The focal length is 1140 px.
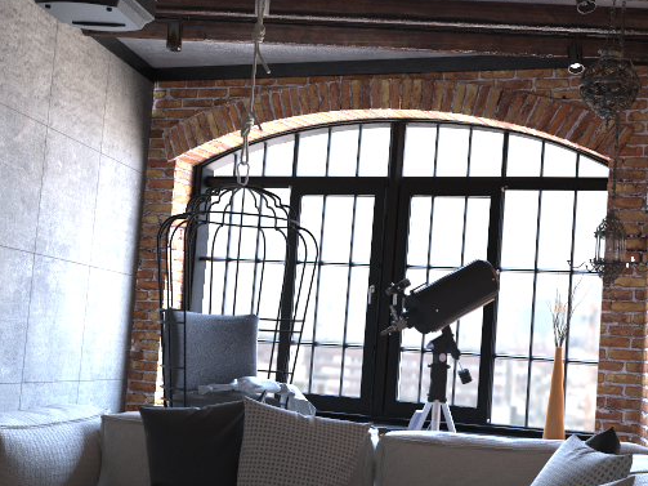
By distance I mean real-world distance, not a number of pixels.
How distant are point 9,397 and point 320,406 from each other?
2018mm

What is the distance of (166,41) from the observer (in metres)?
6.41

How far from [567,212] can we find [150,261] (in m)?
38.2

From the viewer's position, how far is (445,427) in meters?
6.75

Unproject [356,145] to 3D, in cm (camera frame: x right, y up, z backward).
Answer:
(131, 392, -4594)

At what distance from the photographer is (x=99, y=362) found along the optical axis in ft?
23.3

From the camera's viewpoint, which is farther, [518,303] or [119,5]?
[518,303]

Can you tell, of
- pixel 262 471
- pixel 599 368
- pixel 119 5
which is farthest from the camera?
pixel 599 368

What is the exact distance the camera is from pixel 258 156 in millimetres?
46020

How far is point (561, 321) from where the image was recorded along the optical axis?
144ft

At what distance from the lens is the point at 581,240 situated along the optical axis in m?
44.0

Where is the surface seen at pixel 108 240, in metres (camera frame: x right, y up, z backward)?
(-1.30, 0.01, -7.15)

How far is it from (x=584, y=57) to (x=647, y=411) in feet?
6.31

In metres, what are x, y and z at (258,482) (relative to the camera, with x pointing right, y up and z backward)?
(-0.22, -0.82, -3.93)

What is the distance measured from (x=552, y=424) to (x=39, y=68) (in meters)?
3.32

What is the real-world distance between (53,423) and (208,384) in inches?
58.7

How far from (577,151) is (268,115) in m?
1.98

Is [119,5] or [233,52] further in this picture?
[233,52]

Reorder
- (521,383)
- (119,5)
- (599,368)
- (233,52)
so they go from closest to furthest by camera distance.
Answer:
(119,5)
(599,368)
(233,52)
(521,383)

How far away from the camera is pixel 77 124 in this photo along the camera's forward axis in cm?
659

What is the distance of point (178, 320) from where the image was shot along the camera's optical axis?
569 centimetres

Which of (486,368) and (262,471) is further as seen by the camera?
(486,368)

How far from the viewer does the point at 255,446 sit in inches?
157
